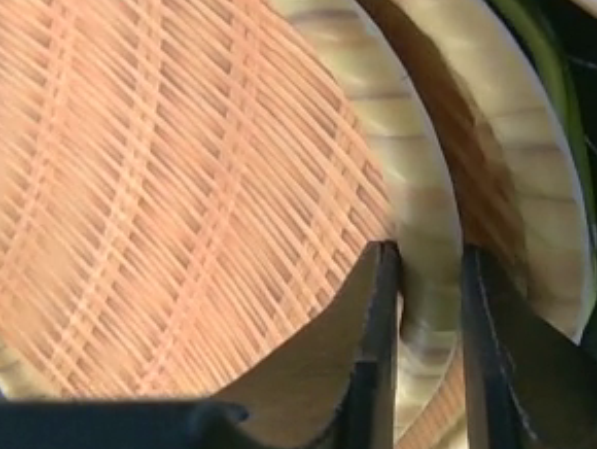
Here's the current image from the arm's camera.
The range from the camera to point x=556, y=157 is 0.122 metres.
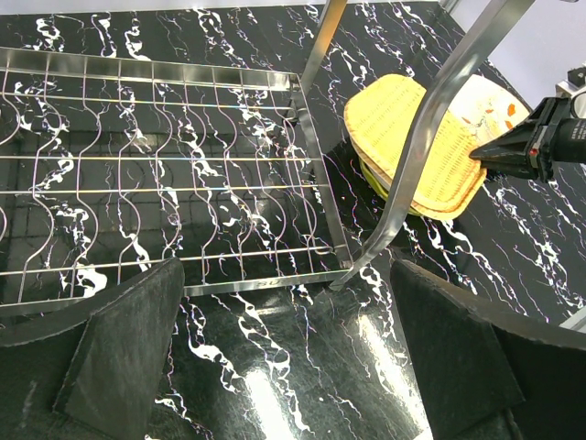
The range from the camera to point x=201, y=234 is 0.421 metres.
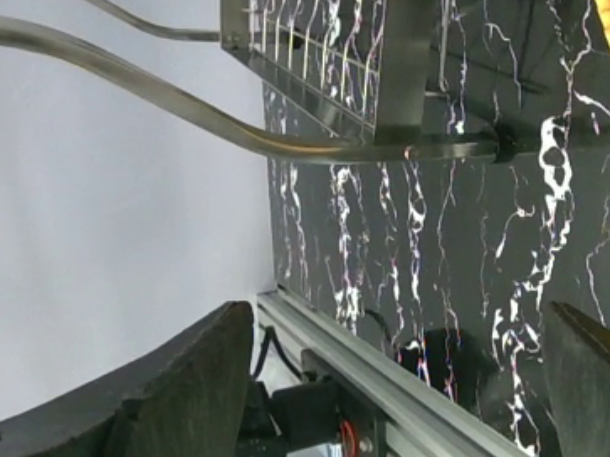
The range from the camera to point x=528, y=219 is 0.363 metres.
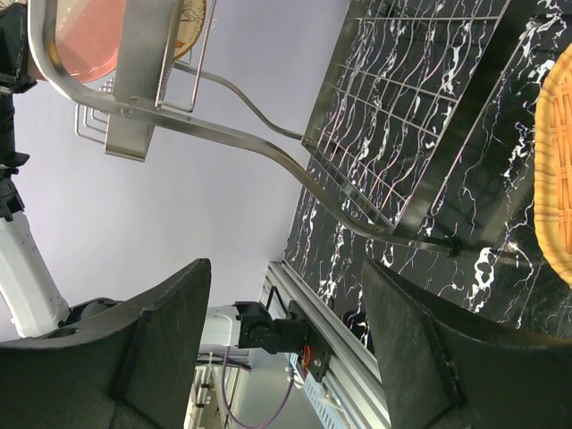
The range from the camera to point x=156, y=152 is 0.812 metres.
